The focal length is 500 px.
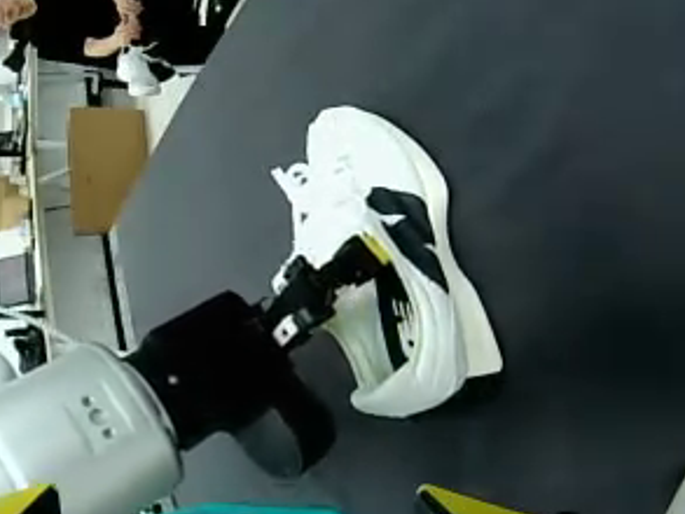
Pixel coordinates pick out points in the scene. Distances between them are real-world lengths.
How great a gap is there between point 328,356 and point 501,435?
22.5cm

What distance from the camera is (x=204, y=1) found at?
1997 millimetres

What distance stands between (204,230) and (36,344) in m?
2.448

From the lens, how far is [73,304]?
3128 mm

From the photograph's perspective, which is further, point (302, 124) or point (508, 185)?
point (302, 124)

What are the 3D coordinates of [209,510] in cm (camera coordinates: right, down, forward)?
(-19.7, 39.7, 67.9)

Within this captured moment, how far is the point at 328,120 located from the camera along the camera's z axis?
1.484ft

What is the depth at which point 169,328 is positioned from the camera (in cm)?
25.7

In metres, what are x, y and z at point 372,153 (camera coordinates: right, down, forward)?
(0.028, -0.088, 0.415)

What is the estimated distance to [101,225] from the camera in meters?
2.647

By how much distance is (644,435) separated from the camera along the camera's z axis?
284 mm

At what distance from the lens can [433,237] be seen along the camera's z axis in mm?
395

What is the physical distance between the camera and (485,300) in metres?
0.392

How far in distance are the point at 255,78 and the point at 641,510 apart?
63.6 cm

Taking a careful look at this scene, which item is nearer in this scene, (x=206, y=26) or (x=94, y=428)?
(x=94, y=428)

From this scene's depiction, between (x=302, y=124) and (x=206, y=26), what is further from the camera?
(x=206, y=26)

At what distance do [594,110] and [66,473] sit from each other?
38.8 centimetres
